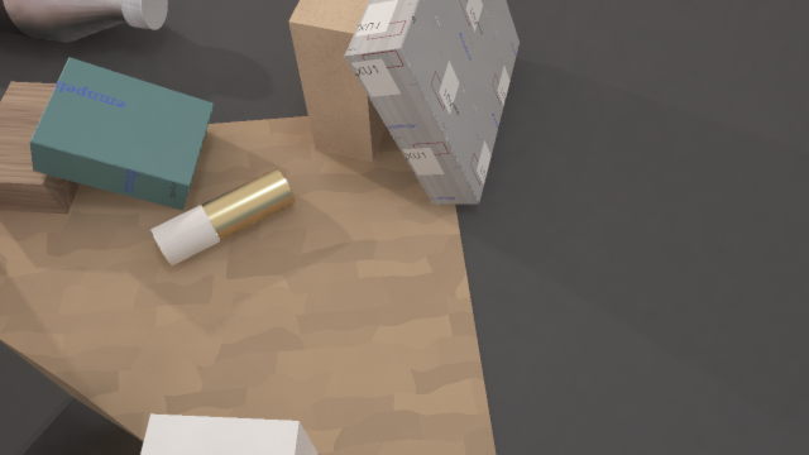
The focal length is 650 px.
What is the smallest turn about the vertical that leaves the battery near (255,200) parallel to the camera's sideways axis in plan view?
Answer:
32°
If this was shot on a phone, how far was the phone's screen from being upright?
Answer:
59°
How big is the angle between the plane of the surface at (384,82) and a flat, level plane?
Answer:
90°
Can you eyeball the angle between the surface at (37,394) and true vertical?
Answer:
90°
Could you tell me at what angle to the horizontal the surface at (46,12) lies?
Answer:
76°
